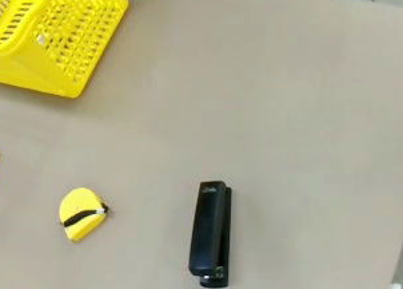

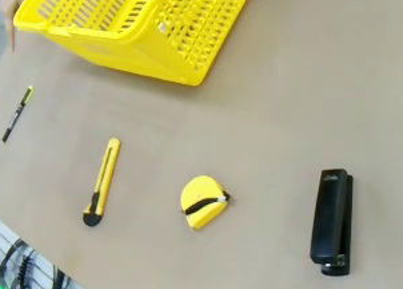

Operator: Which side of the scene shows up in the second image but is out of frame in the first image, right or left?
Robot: Left.
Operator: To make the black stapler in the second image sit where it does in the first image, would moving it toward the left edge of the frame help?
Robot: Yes.
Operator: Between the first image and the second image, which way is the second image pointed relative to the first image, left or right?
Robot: Left.
